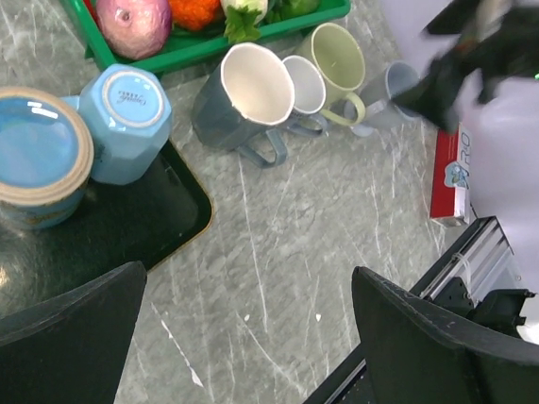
In a straight line, how far is the large grey mug at 244,94 from the fingertips?
(A) 26.6 cm
(B) 13.4 cm
Answer: (A) 26.6 cm
What lateral offset separates the light blue mug at 130,109 from the gripper's fingertips?
(A) 9.9 cm left
(B) 9.9 cm right
Answer: (A) 9.9 cm left
